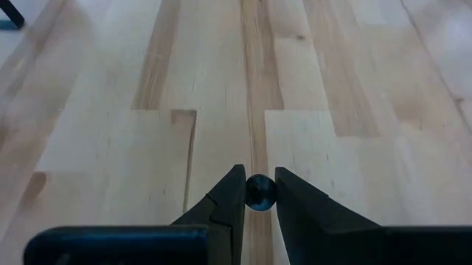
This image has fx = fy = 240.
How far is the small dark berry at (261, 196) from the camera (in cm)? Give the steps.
Real span ≈ 1.5 cm
Opposite edges: (261, 174), (261, 211)
Span in pixels = 211 − 174 = 37 px
Distance = focal length × real span ÷ span in pixels = 240 × 1.5 ÷ 37 = 9.7 cm
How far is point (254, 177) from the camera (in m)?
0.098
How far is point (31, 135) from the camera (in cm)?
14.3
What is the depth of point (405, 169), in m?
0.136
